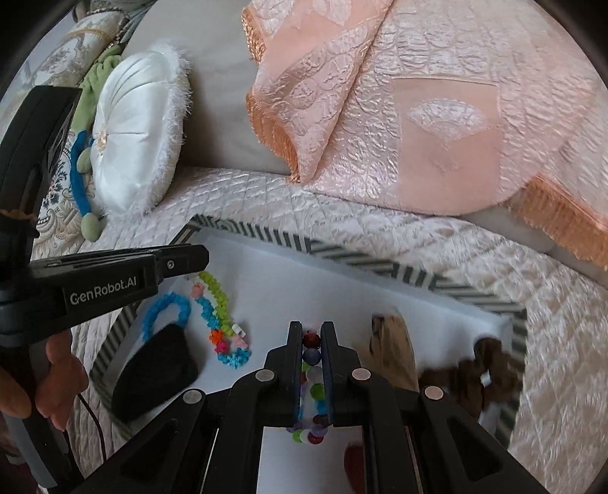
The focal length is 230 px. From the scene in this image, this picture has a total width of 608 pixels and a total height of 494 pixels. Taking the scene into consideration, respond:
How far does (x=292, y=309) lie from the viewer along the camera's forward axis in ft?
0.62

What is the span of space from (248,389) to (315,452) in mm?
104

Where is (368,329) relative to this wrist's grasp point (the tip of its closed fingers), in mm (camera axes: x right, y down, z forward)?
(45, 8, 37)

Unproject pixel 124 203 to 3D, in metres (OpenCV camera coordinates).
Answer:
(-0.329, -0.121, 0.319)

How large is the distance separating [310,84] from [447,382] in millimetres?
279

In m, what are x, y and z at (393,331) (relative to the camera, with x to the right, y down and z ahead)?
(0.052, 0.037, 0.130)

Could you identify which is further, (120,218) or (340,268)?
(120,218)

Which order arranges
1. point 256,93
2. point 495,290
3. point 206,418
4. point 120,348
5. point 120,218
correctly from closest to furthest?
point 206,418 < point 495,290 < point 120,348 < point 256,93 < point 120,218

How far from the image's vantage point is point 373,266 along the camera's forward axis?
169 millimetres

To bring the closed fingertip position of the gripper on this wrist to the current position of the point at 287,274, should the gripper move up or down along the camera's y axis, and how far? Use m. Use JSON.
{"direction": "up", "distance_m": 0.032}

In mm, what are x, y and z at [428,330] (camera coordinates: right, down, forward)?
(92, 46, 155)

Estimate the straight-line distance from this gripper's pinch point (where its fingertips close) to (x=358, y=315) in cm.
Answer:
6.0

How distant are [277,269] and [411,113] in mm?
194

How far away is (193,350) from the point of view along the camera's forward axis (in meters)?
0.18

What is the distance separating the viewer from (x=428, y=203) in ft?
0.69

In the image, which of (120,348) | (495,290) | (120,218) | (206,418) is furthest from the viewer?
(120,218)

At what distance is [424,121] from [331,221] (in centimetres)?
14.4

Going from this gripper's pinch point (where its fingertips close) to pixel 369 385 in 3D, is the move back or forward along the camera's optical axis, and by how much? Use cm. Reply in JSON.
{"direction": "back", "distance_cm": 6.2}

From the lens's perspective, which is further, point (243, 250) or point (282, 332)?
point (243, 250)

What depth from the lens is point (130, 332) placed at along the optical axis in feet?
0.63

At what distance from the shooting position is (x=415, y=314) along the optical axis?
0.16 meters

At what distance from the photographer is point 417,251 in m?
0.20

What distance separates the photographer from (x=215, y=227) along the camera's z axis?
0.794ft

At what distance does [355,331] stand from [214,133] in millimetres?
409

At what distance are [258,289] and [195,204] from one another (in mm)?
223

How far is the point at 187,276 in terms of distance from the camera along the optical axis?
0.773 feet

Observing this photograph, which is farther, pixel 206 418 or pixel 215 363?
pixel 215 363
